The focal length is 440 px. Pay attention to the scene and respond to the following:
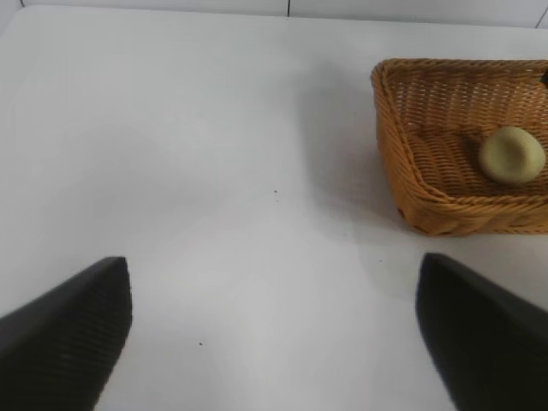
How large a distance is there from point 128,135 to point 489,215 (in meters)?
0.373

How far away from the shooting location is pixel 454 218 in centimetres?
35.6

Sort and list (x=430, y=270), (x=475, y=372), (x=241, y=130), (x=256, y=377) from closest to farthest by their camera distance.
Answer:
(x=475, y=372) < (x=430, y=270) < (x=256, y=377) < (x=241, y=130)

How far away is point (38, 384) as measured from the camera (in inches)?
3.12

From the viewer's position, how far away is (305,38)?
638 mm

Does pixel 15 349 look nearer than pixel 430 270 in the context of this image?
Yes

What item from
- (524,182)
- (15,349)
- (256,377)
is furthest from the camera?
(524,182)

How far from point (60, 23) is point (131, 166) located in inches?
11.71

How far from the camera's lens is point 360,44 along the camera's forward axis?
0.637m

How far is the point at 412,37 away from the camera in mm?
655

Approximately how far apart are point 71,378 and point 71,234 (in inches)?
13.89

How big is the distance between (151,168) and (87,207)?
75 mm

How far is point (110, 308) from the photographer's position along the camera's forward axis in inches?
4.31

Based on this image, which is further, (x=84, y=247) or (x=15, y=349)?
(x=84, y=247)

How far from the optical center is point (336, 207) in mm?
452

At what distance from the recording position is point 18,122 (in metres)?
0.498

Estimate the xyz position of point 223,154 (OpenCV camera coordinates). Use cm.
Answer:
(-6.1, -4.4, 48.8)

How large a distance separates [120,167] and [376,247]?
27.5cm

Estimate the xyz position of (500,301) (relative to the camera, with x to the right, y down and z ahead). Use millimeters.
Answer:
(45, 22, 91)

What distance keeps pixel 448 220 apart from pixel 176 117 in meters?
0.321

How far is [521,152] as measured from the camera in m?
0.441

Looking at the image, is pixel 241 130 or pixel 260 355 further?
pixel 241 130

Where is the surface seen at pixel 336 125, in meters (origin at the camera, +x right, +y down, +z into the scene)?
(0.069, -0.082, 0.528)
